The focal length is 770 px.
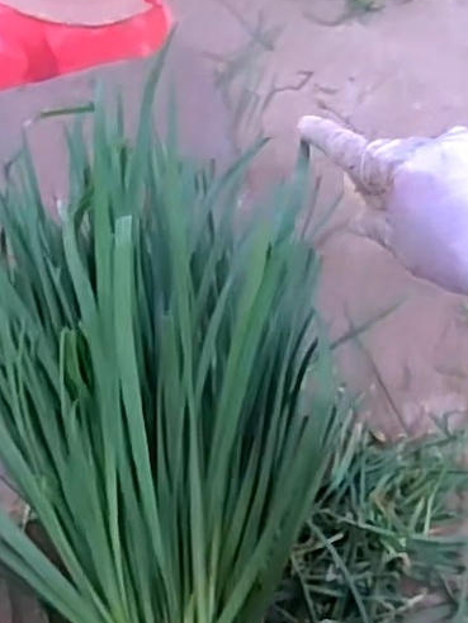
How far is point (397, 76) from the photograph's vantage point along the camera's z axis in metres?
1.061

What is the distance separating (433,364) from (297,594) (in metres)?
0.290

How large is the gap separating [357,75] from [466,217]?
2.521ft

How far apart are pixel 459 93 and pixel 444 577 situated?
651 millimetres

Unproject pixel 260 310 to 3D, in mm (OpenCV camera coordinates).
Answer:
(16, -1, 462)

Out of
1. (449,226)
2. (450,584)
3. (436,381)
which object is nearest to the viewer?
(449,226)

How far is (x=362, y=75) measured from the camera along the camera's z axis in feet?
3.495

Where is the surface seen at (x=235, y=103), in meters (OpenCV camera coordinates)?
(0.002, -0.284, 1.036)

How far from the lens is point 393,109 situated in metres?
1.039

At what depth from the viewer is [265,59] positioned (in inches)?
42.84

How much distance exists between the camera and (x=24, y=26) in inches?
36.53

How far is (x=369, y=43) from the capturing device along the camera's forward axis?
1093 millimetres

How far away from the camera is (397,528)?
2.341ft

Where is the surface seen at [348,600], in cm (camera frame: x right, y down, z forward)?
(10.0, 24.9, 68.3)

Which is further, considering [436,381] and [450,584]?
[436,381]

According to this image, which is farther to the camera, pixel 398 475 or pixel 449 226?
pixel 398 475

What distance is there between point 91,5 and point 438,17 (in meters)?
0.533

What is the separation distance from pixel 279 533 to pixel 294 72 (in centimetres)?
81.4

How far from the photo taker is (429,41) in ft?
3.572

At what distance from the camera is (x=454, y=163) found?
1.222 feet

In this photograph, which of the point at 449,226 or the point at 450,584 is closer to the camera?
the point at 449,226

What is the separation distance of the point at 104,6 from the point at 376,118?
0.389 meters

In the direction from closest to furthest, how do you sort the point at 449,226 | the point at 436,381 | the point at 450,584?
the point at 449,226, the point at 450,584, the point at 436,381
